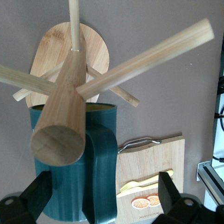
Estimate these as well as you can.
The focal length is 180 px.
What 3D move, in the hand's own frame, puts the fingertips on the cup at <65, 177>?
Left 2.7 centimetres / up 1.7 centimetres / back 2.7 centimetres

